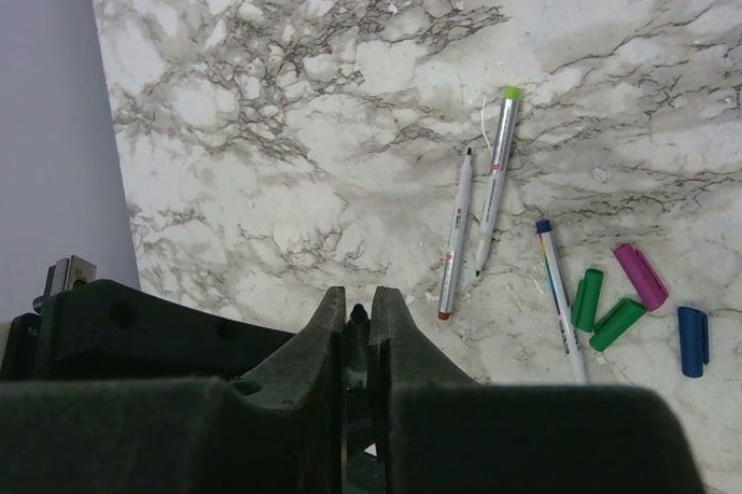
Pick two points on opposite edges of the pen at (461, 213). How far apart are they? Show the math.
Real size ~ 12.7 cm
Edge pixels: (444, 318), (471, 155)
Size in the image = sqrt((471 - 444)**2 + (318 - 155)**2) = 165 px
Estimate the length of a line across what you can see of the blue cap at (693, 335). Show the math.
Real size ~ 4.1 cm
Edge pixels: (692, 308), (696, 377)
Size in the image = sqrt((696 - 692)**2 + (377 - 308)**2) = 69 px
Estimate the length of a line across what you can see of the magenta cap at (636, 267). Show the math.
Real size ~ 4.1 cm
Edge pixels: (622, 245), (661, 306)
Size in the image = sqrt((661 - 622)**2 + (306 - 245)**2) = 72 px
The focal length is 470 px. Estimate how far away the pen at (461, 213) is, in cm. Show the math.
Distance from the camera = focal length * real size / size in the image = 470 * 12.7 / 165 = 36.2 cm
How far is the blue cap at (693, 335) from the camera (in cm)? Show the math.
Distance from the camera = focal length * real size / size in the image = 470 * 4.1 / 69 = 27.9 cm
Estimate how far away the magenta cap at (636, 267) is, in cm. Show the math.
Distance from the camera = focal length * real size / size in the image = 470 * 4.1 / 72 = 26.8 cm
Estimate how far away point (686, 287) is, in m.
0.272
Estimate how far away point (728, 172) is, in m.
0.249
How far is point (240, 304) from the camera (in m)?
0.533
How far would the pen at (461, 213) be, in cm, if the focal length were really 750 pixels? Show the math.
Distance from the camera = focal length * real size / size in the image = 750 * 12.7 / 165 = 57.7 cm
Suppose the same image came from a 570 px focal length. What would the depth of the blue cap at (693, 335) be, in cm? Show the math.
Distance from the camera = focal length * real size / size in the image = 570 * 4.1 / 69 = 33.9 cm
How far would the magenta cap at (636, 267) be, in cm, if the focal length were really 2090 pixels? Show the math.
Distance from the camera = focal length * real size / size in the image = 2090 * 4.1 / 72 = 119.0 cm
